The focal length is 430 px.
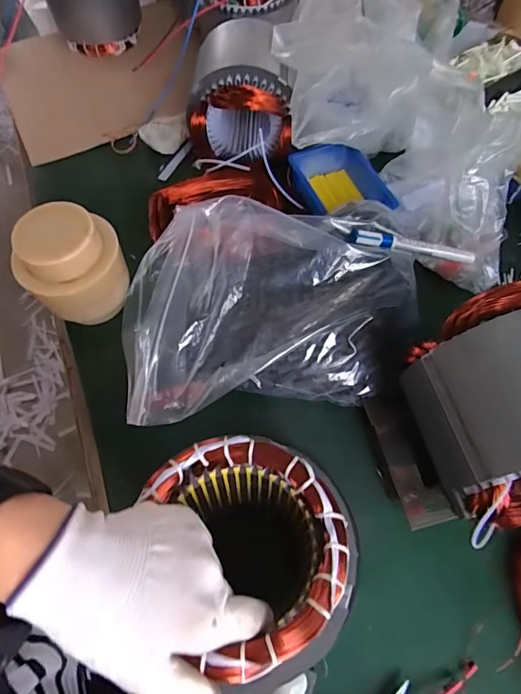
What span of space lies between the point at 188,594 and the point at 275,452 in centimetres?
10.9

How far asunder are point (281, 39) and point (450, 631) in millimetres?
688

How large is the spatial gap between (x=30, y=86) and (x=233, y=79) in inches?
20.16

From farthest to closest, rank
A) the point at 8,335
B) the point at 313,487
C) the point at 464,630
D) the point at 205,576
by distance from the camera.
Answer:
the point at 8,335, the point at 464,630, the point at 313,487, the point at 205,576

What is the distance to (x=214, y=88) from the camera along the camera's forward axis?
1.830 ft

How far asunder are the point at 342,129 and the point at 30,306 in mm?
1387

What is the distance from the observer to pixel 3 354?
4.916 feet

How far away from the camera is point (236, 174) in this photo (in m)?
0.601

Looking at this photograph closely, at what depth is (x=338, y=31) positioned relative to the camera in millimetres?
553

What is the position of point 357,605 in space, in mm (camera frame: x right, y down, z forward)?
(93, 248, 416)

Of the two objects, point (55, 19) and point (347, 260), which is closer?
point (347, 260)

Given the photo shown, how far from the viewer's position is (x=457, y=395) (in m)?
0.334

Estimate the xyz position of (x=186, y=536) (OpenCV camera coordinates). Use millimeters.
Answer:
(-41, 106, 242)

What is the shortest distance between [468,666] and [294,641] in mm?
250

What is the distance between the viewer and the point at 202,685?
23.0 cm

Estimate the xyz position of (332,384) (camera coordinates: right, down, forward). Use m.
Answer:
(0.076, 0.040, 0.453)

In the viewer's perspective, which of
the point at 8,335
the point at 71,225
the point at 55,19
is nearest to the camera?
the point at 71,225

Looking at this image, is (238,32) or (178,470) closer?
(178,470)

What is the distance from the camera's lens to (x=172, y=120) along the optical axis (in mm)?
667

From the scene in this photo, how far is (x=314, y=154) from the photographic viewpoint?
0.613m

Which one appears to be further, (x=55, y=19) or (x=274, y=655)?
(x=55, y=19)

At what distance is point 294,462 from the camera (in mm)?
296

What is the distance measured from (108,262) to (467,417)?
1.270 feet
